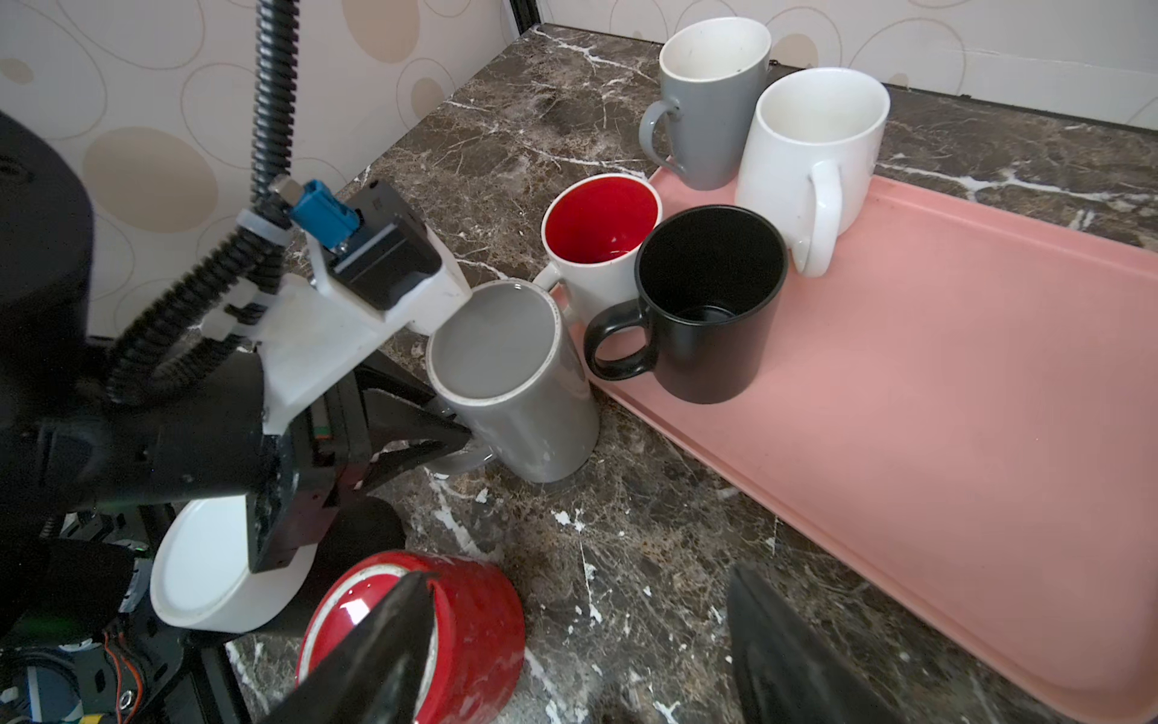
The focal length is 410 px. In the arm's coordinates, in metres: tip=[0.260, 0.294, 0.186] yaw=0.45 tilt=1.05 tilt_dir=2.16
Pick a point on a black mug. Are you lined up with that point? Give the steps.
Black mug: at (711, 307)
Spot straight below the gripper: (644, 613)
Gap right in the picture ~ 0.072 m
Gap up in the picture ~ 0.187 m
Picture right, in the arm's axes = (cos(yaw), sin(yaw)) = (cos(0.45), sin(0.45)) = (0.900, 0.435)
Picture up, in the arm's axes = (-sin(yaw), cos(yaw)) = (-0.435, 0.900)
Move = gap right * picture right + gap up * picture up = 0.072 * (0.900, 0.435) + 0.187 * (-0.435, 0.900) = (-0.017, 0.200) m
New position = tip + move = (0.260, 0.294) + (-0.017, 0.200) = (0.243, 0.494) m
Distance to move = sqrt((-0.017)**2 + 0.200**2) = 0.201 m
Lined up (within 0.02 m)? 0.201 >= 0.02, so no
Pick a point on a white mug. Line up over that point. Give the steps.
White mug: at (815, 150)
Spot straight below the gripper: (644, 613)
Gap right in the picture ~ 0.140 m
Gap up in the picture ~ 0.232 m
Picture right, in the arm's axes = (cos(yaw), sin(yaw)) = (cos(0.45), sin(0.45)) = (0.900, 0.435)
Picture up, in the arm's axes = (-sin(yaw), cos(yaw)) = (-0.435, 0.900)
Move = gap right * picture right + gap up * picture up = 0.140 * (0.900, 0.435) + 0.232 * (-0.435, 0.900) = (0.025, 0.270) m
New position = tip + move = (0.260, 0.294) + (0.025, 0.270) = (0.285, 0.564) m
Distance to move = sqrt(0.025**2 + 0.270**2) = 0.271 m
Already lined up (within 0.02 m)? 0.271 >= 0.02, so no
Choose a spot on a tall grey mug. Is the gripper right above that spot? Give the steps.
Tall grey mug: at (711, 99)
Spot straight below the gripper: (644, 613)
Gap right in the picture ~ 0.088 m
Gap up in the picture ~ 0.302 m
Picture right, in the arm's axes = (cos(yaw), sin(yaw)) = (cos(0.45), sin(0.45)) = (0.900, 0.435)
Picture up, in the arm's axes = (-sin(yaw), cos(yaw)) = (-0.435, 0.900)
Move = gap right * picture right + gap up * picture up = 0.088 * (0.900, 0.435) + 0.302 * (-0.435, 0.900) = (-0.052, 0.310) m
New position = tip + move = (0.260, 0.294) + (-0.052, 0.310) = (0.208, 0.604) m
Distance to move = sqrt((-0.052)**2 + 0.310**2) = 0.314 m
Lined up (within 0.02 m)? 0.314 >= 0.02, so no
